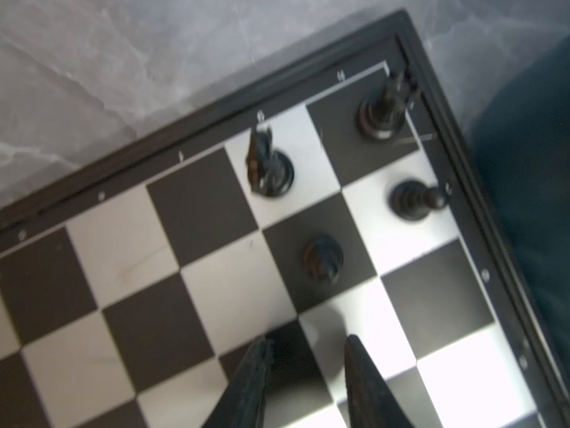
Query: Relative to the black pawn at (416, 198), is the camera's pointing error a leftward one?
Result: yes
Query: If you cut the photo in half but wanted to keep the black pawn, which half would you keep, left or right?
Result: right
